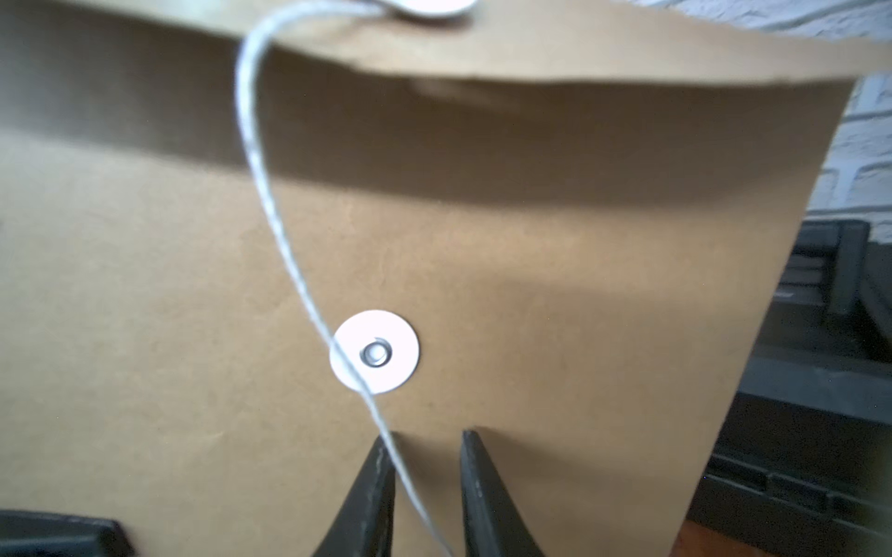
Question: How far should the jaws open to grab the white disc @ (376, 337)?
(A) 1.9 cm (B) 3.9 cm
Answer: (A) 1.9 cm

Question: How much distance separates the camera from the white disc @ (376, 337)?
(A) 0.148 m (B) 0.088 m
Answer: (B) 0.088 m

